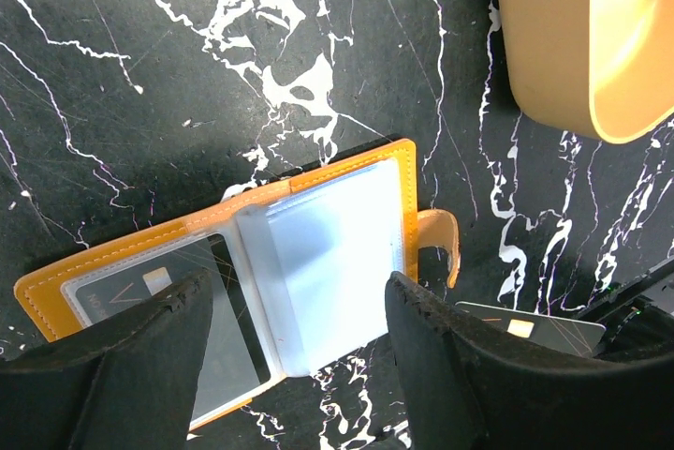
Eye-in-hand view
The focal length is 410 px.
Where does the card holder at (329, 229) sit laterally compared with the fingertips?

Right by 1.3 centimeters

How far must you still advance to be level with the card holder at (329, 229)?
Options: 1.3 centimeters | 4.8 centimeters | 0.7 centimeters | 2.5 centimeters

2.5 centimeters

